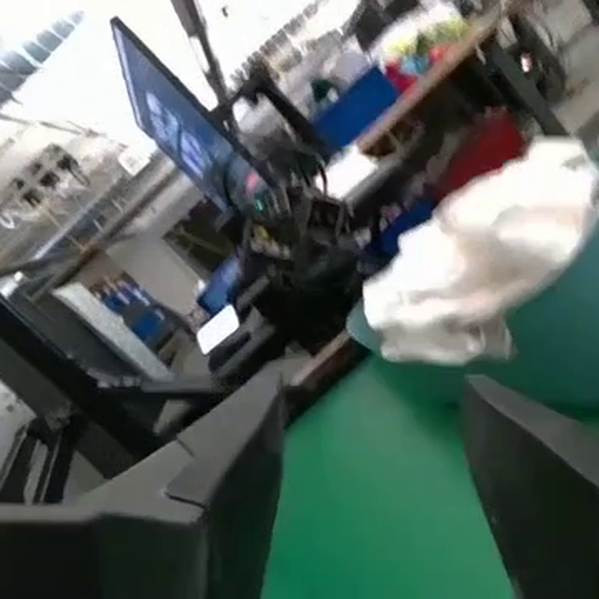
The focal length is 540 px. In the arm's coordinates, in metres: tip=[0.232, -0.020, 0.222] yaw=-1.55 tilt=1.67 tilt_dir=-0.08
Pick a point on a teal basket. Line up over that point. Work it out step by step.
Teal basket: at (594, 326)
Where the gripper would land: below the picture
Error right in the picture ≈ 0.090 m
Error up in the picture ≈ 0.230 m
Picture right, in the arm's axes = (cos(yaw), sin(yaw)) = (cos(-1.55), sin(-1.55)) = (0.021, -1.000)
Picture up, in the arm's axes = (-sin(yaw), cos(yaw)) = (1.000, 0.021)
Move = error right * picture right + error up * picture up = 0.090 * (0.021, -1.000) + 0.230 * (1.000, 0.021) = (0.232, -0.085) m
New position = tip + move = (0.232, -0.020) + (0.232, -0.085) = (0.464, -0.105) m
Length of the move = sqrt(0.232^2 + (-0.085)^2) = 0.247 m
Lined up to begin with (within 0.02 m)? 0.247 >= 0.02, so no
